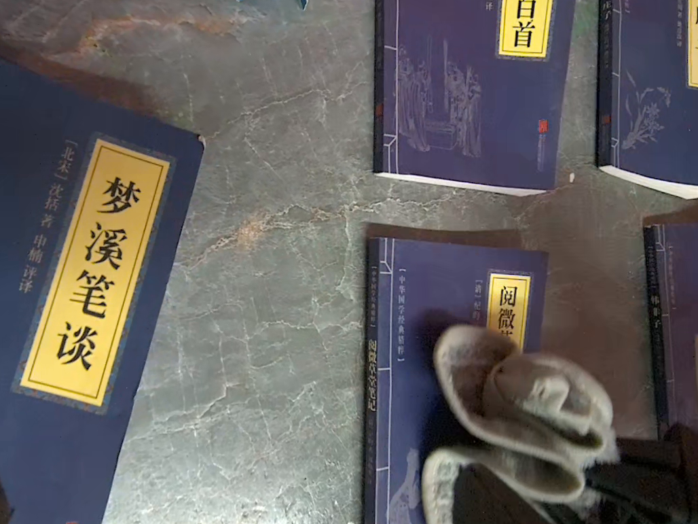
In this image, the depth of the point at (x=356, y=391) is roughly 272 mm.
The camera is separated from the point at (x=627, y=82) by 420 mm.
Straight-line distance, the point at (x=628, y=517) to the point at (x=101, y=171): 306 mm.
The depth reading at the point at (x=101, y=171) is 160 mm.
